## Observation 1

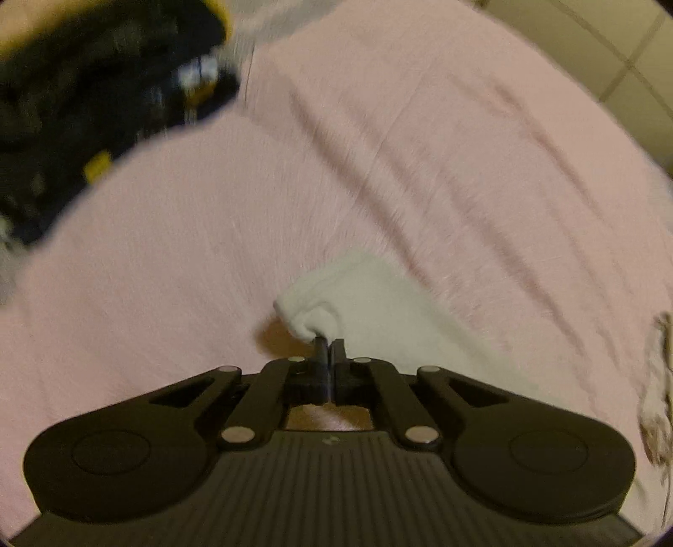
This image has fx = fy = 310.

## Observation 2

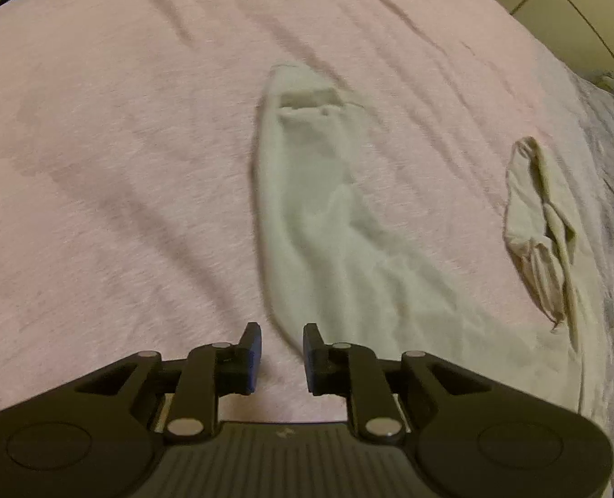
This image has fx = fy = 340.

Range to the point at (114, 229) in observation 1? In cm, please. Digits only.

20.7

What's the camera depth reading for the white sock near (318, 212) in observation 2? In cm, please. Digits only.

25.1

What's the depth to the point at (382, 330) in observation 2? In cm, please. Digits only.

23.4

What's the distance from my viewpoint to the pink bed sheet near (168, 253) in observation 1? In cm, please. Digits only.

21.0

